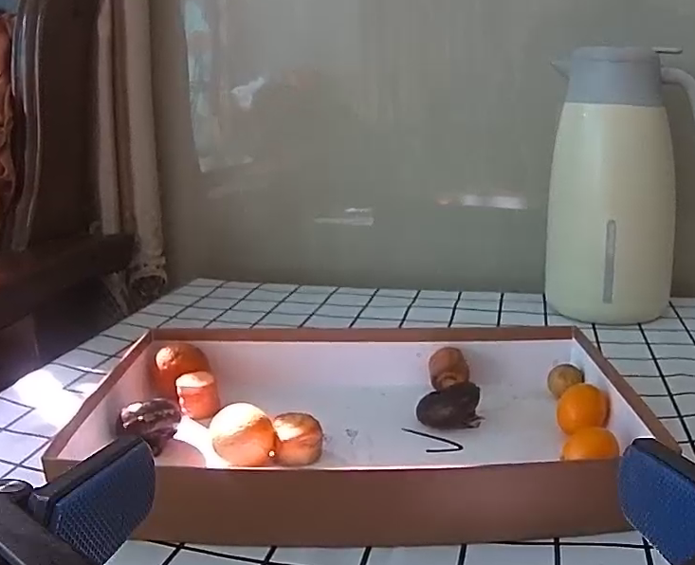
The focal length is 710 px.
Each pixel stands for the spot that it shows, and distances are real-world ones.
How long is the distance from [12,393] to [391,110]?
0.522 metres

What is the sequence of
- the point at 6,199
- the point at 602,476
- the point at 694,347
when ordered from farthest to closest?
1. the point at 6,199
2. the point at 694,347
3. the point at 602,476

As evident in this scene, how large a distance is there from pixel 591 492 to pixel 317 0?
670mm

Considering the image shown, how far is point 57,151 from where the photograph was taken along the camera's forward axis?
77.4cm

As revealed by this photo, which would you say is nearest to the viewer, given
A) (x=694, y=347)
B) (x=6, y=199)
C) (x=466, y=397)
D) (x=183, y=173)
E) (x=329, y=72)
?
(x=466, y=397)

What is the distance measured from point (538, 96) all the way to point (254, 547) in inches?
23.94

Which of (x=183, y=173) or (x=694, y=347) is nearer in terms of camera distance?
(x=694, y=347)

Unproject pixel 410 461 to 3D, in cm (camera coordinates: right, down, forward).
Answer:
(3.8, 11.0, 42.8)

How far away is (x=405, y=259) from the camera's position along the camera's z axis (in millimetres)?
851

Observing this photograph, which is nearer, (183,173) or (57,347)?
(57,347)

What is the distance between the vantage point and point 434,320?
708mm

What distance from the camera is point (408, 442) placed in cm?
45.3

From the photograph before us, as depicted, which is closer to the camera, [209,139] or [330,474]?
[330,474]

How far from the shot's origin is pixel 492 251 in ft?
2.695

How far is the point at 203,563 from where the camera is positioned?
33.1 centimetres

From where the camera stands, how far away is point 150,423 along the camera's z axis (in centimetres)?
42.5

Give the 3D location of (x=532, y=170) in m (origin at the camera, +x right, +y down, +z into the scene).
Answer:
(0.211, -0.129, 0.790)

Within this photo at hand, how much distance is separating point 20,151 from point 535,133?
59.2cm

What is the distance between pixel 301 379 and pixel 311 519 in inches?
8.14

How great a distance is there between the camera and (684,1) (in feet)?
2.288

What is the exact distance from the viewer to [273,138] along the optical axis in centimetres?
86.1

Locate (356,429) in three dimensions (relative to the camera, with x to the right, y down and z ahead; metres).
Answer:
(0.005, 0.099, 0.471)

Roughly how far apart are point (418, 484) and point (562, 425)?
0.149 meters
